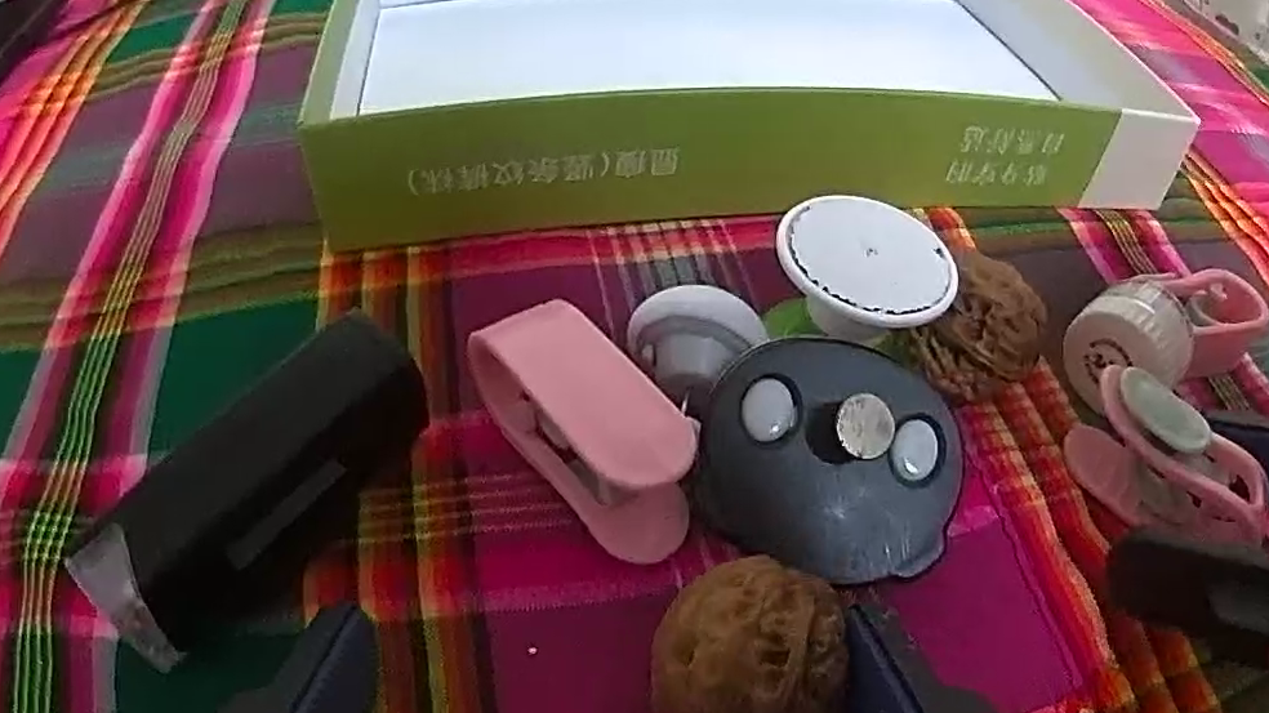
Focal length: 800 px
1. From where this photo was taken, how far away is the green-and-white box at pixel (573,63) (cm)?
~23.1 centimeters
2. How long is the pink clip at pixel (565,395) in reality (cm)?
~4.7 centimeters
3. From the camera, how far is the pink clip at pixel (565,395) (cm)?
~12.5 centimeters
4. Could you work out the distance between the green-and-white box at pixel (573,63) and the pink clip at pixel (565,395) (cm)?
~15.0 centimeters
